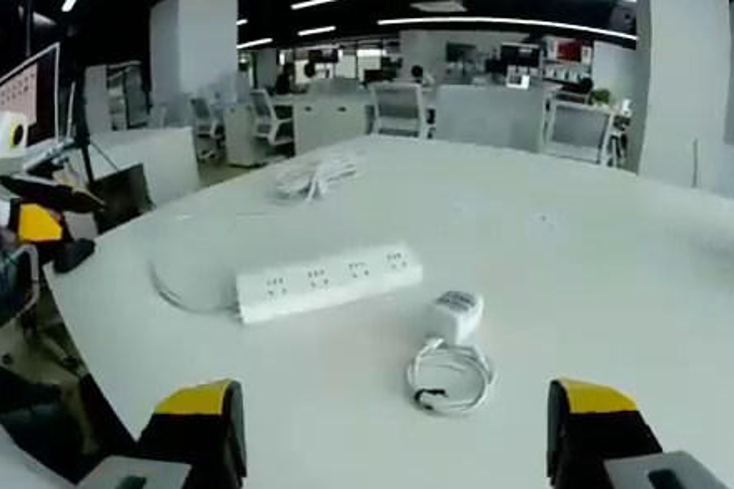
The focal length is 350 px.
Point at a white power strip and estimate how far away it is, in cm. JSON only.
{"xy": [347, 278], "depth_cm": 36.5}
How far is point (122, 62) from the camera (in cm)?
380.3
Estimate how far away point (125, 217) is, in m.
1.66
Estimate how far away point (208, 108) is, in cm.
382.4
